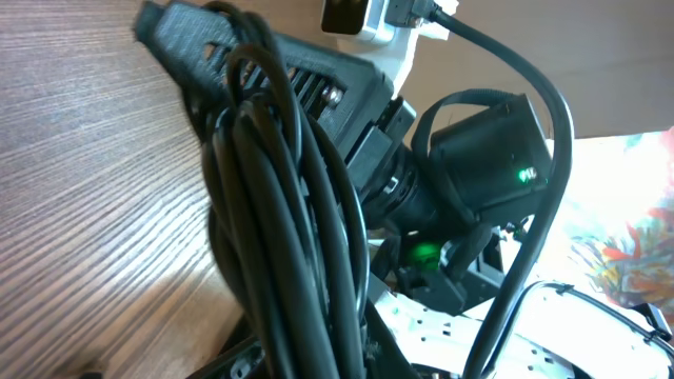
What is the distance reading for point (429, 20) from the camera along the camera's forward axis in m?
0.181

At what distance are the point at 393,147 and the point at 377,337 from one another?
0.352 feet

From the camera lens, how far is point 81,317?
24.1cm

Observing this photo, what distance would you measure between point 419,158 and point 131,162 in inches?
9.14

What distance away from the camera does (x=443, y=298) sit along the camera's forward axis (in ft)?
0.802

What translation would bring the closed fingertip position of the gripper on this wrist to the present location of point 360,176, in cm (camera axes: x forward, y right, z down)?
(6.5, 1.2, -4.0)

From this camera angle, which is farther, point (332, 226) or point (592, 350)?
point (592, 350)

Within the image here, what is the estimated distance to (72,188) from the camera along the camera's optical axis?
0.237m

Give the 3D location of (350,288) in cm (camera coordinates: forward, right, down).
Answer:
(7.2, 0.3, 2.1)

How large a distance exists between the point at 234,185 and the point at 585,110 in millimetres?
820

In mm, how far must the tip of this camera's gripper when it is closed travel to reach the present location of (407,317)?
299

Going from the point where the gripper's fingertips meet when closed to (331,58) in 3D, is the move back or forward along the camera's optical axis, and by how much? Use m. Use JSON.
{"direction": "forward", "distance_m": 0.037}

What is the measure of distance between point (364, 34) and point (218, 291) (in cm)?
31.2

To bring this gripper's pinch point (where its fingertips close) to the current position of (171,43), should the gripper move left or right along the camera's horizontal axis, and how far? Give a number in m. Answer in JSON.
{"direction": "left", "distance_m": 0.054}

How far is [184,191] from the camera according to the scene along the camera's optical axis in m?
0.334

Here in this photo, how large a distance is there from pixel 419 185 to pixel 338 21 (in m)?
0.107

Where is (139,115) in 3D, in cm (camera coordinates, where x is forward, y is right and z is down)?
(28.9, -16.9, -6.4)

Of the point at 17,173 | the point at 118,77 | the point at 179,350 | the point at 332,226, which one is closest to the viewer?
the point at 332,226

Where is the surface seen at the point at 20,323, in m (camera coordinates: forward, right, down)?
(0.208, -0.195, 0.082)

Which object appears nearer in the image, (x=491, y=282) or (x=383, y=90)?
(x=383, y=90)

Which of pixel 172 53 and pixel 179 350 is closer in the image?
pixel 172 53

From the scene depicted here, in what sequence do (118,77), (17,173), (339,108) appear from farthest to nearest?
(118,77), (17,173), (339,108)

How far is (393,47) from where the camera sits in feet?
0.588

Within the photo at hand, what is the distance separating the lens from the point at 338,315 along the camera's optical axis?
0.228ft

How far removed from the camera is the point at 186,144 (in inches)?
13.27

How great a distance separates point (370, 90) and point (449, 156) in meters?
0.084

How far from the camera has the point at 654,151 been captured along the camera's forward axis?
2.017 meters
